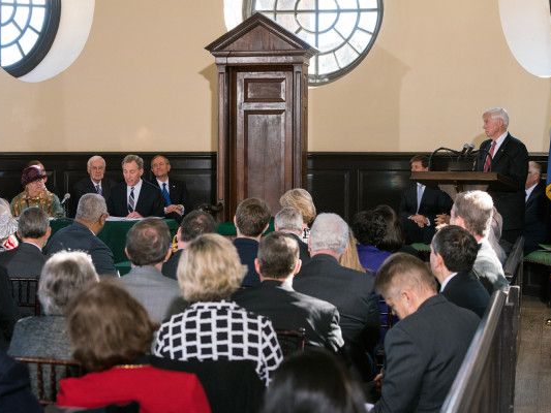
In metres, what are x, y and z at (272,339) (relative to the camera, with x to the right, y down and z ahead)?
(-0.01, 0.42, 2.57)

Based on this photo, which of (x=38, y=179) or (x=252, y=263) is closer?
(x=252, y=263)

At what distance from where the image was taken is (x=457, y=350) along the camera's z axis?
264 centimetres

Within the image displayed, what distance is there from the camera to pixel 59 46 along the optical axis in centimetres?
938

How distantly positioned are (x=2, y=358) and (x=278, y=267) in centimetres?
141

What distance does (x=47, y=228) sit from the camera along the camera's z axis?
176 inches

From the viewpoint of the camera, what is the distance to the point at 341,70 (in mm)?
8909

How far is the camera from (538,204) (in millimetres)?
7604

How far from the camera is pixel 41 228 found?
4.40 meters

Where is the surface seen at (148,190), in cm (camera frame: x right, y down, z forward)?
(-122, -15, 772)

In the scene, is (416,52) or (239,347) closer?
(239,347)

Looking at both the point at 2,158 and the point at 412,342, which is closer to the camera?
the point at 412,342

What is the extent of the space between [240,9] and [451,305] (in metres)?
6.92

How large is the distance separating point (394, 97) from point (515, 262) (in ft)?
13.8

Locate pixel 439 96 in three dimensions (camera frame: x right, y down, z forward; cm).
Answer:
(175, -117, 853)

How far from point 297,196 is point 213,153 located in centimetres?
339

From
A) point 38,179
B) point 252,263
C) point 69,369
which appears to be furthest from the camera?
point 38,179

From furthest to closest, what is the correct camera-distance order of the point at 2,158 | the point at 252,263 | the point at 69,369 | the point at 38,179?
the point at 2,158 → the point at 38,179 → the point at 252,263 → the point at 69,369

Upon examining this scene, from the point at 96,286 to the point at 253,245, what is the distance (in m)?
2.53

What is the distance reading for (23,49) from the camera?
9.45 metres

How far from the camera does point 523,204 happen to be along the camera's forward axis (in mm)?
6607

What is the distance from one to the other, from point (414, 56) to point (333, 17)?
3.60 ft

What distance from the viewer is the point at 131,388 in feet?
6.67
